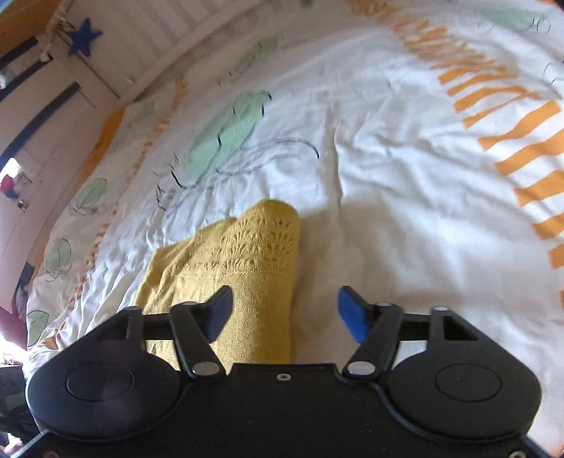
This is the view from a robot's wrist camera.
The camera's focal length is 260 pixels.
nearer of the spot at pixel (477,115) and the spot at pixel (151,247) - The spot at pixel (477,115).
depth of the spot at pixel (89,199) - 721mm.
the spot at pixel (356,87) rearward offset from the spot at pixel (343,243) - 121mm.
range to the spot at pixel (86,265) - 556mm.
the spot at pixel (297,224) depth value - 203mm.
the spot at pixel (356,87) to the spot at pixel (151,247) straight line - 388mm.
